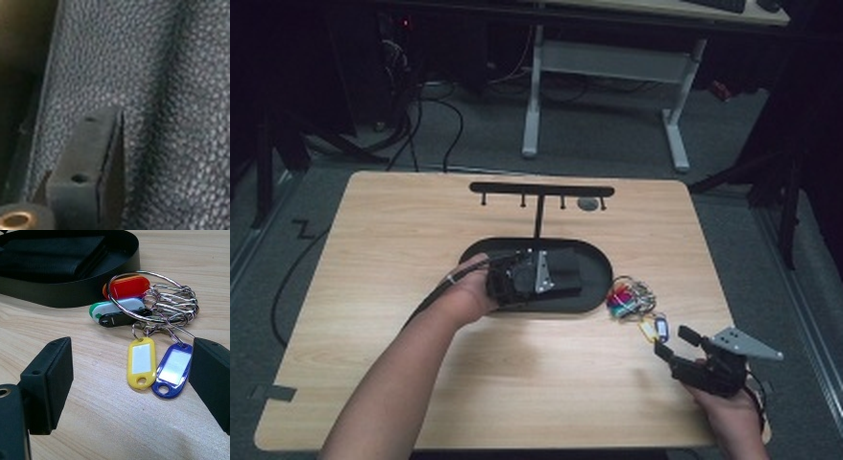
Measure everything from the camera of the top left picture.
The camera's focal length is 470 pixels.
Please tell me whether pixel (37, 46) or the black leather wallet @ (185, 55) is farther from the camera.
pixel (37, 46)
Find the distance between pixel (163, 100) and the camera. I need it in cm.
15.1 cm
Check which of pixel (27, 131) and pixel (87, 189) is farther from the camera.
pixel (27, 131)
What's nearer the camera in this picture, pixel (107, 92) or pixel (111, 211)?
pixel (111, 211)
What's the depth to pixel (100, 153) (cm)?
8.6 cm
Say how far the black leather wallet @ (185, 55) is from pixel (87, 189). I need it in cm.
8.5 cm
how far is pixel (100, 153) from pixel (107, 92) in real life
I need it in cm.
7.8 cm
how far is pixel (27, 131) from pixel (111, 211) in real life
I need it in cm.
12.3 cm
